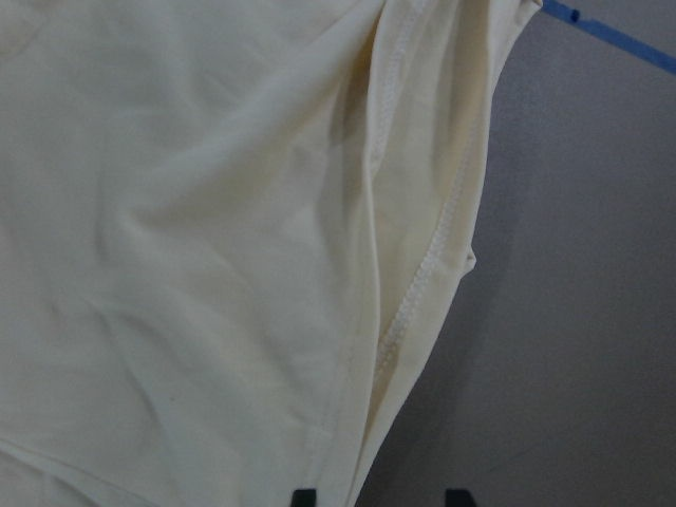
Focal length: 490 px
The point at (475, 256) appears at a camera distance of 24 cm.
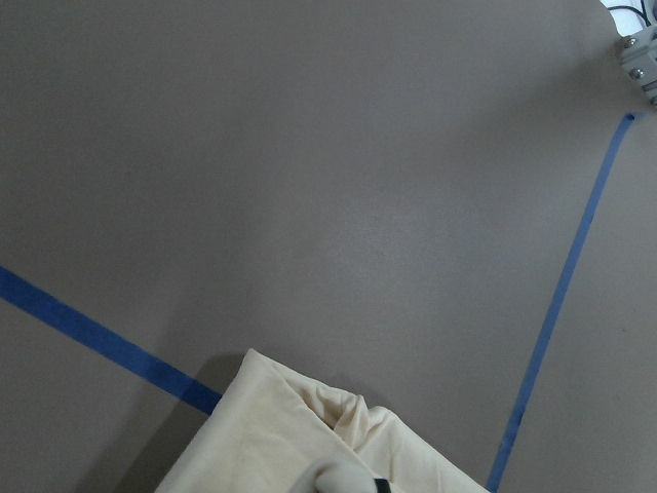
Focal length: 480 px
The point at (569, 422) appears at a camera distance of 32 cm.
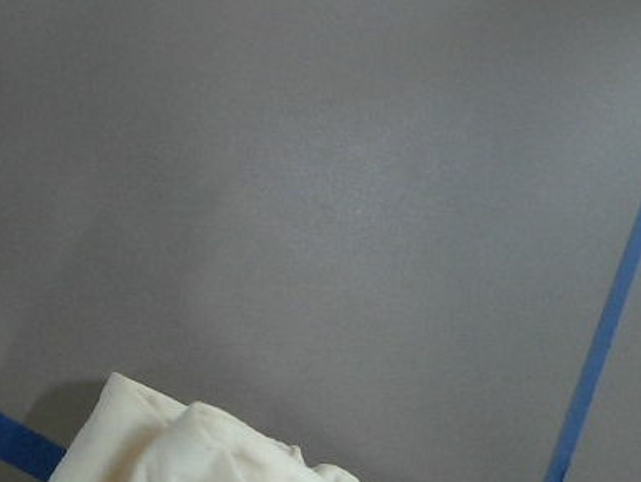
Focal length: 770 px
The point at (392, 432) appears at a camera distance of 27 cm.
